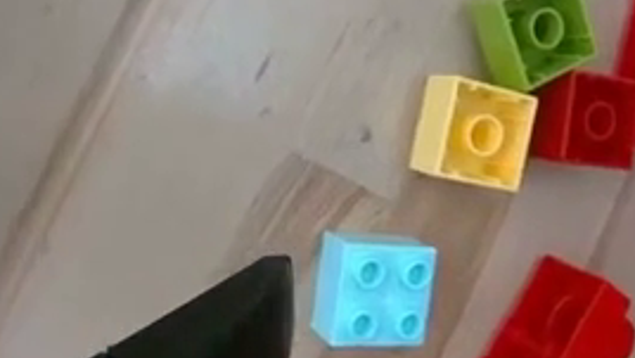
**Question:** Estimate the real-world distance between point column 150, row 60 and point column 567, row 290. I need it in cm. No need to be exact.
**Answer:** 16cm

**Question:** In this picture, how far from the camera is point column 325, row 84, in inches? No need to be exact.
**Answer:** 10in

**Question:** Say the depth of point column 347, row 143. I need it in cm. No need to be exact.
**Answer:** 25cm

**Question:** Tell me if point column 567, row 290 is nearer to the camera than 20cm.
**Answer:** no

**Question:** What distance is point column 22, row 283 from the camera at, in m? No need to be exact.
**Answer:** 0.22m

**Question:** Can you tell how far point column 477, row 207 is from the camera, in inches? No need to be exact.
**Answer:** 10in

